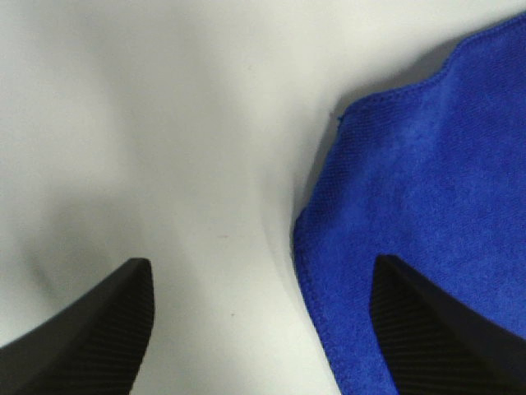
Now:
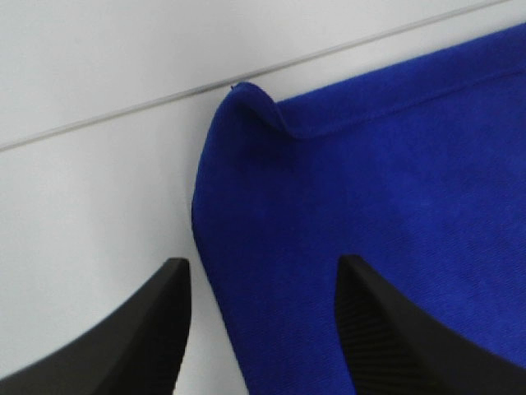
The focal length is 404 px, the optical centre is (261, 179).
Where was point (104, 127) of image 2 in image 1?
out of view
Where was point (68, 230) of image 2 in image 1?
out of view
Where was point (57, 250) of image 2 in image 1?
out of view
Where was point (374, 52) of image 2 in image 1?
out of view
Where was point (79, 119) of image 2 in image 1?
out of view
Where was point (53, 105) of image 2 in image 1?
out of view
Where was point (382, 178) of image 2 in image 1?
out of view
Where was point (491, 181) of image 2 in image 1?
out of view
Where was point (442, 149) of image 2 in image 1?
out of view
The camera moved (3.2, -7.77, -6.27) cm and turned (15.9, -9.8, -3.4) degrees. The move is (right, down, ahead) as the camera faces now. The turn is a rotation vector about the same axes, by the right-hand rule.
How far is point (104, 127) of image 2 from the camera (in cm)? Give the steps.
Match in image 1: out of view, so can't triangulate
Depth: about 23.5 cm
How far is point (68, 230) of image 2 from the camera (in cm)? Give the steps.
Match in image 1: out of view, so can't triangulate
Depth: about 22.5 cm
